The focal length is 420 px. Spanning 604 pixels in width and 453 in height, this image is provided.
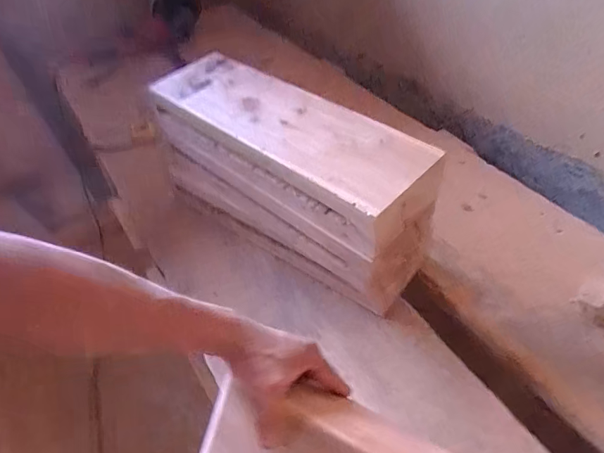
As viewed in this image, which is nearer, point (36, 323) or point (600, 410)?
point (36, 323)

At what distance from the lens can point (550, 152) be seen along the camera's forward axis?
861 millimetres

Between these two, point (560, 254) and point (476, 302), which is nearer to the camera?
point (476, 302)

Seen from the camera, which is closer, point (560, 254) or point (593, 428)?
point (593, 428)

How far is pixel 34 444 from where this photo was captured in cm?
117.1

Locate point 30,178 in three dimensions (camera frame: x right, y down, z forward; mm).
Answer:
(-821, -146, 1271)

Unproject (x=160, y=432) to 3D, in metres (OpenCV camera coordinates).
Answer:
(-0.415, 0.603, 1.230)

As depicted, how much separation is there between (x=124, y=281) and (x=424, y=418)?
1.380ft

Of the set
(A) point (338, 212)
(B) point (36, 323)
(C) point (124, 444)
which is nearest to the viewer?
(B) point (36, 323)

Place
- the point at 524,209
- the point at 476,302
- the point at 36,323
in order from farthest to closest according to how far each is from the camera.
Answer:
1. the point at 524,209
2. the point at 476,302
3. the point at 36,323

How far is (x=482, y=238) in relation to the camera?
761mm

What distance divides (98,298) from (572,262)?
2.346 feet

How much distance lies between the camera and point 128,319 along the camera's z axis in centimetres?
39.0

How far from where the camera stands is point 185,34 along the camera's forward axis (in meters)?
1.50

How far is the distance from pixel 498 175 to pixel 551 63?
0.26 meters

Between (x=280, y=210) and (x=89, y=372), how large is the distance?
931 mm

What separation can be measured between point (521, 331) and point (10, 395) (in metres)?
1.31

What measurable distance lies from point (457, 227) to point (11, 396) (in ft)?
4.14

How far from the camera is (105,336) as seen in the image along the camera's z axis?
1.276 feet

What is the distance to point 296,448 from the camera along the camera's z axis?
1.336ft

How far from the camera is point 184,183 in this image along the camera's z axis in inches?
33.85

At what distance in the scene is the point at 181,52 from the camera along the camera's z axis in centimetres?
158.3

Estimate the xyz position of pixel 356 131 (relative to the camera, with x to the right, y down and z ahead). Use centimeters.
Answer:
(7.7, -13.3, 59.1)
